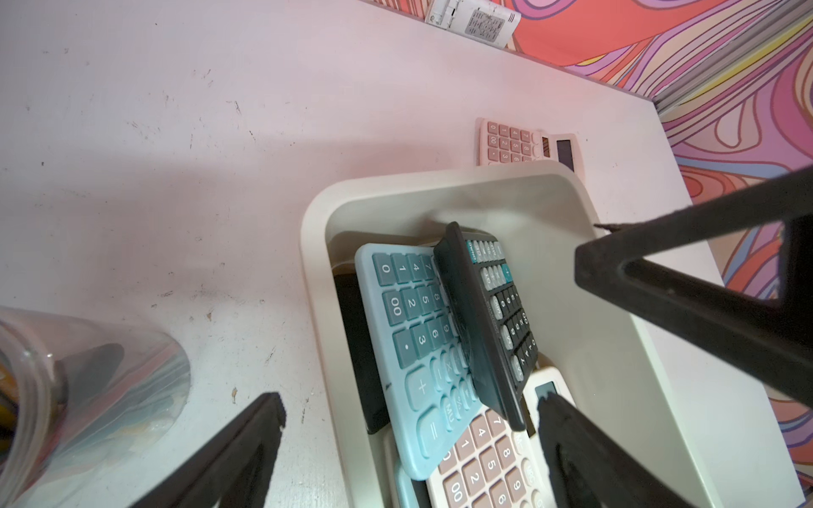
Work out how much the end effector should move sideways and vertically to point at the pink calculator located at (524, 143). Reply in plain English. -> 7 inches right and 1 inch up to line up with the pink calculator located at (524, 143).
If the hand keeps moving straight where it points, how far until the fingertips are level with the pink calculator located at (524, 143)? Answer in a sentence. -> That'd be 14 inches.
